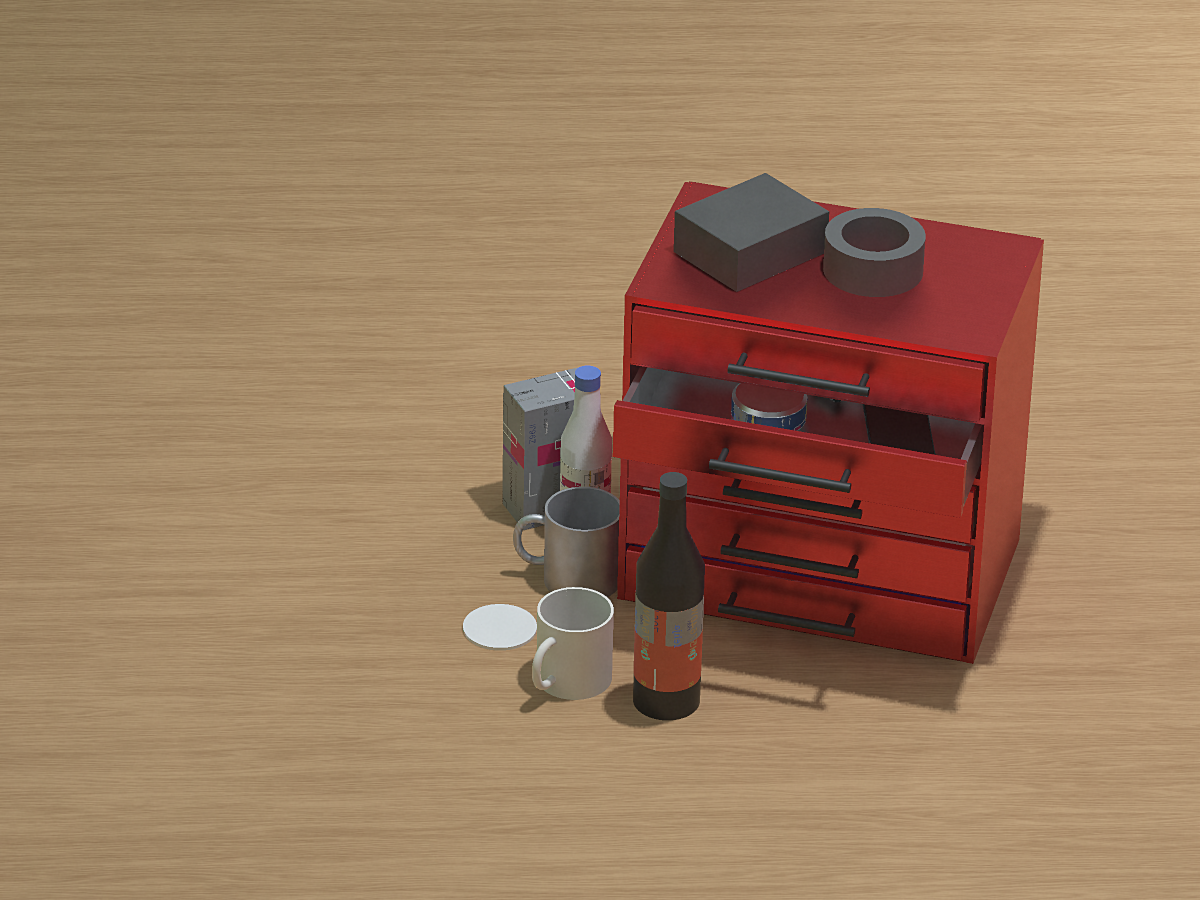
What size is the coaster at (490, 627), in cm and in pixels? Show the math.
Real size ≈ 8.4 cm
Edges: (463, 627), (536, 627)
Apparent size = 536 - 463 = 73 px
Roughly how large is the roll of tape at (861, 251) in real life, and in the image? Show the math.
Real size ≈ 11.0 cm
Edges: (824, 249), (923, 255)
Apparent size = √((923 - 824)² + (255 - 249)²) = 99 px
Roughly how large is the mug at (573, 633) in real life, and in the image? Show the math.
Real size ≈ 12.8 cm
Edges: (570, 699), (576, 587)
Apparent size = √((576 - 570)² + (699 - 587)²) = 112 px
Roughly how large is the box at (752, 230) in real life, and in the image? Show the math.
Real size ≈ 16.0 cm
Edges: (686, 259), (817, 204)
Apparent size = √((817 - 686)² + (259 - 204)²) = 142 px
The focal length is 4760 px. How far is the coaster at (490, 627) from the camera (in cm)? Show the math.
Distance = focal length × real size / apparent size = 4760 × 8.4 / 73 = 547.7 cm
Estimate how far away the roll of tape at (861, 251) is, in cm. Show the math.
Distance = focal length × real size / apparent size = 4760 × 11.0 / 99 = 528.9 cm
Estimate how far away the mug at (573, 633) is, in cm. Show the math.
Distance = focal length × real size / apparent size = 4760 × 12.8 / 112 = 544.0 cm
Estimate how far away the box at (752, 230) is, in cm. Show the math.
Distance = focal length × real size / apparent size = 4760 × 16.0 / 142 = 536.3 cm
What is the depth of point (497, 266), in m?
6.126
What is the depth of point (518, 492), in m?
5.623
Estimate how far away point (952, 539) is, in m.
5.335
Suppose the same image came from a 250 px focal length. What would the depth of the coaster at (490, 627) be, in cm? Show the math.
Distance = focal length × real size / apparent size = 250 × 8.4 / 73 = 28.8 cm
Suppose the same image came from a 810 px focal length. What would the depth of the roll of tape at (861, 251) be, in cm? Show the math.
Distance = focal length × real size / apparent size = 810 × 11.0 / 99 = 90.0 cm
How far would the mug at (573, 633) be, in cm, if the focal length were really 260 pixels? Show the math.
Distance = focal length × real size / apparent size = 260 × 12.8 / 112 = 29.7 cm
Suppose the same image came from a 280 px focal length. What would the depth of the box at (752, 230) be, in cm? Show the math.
Distance = focal length × real size / apparent size = 280 × 16.0 / 142 = 31.5 cm
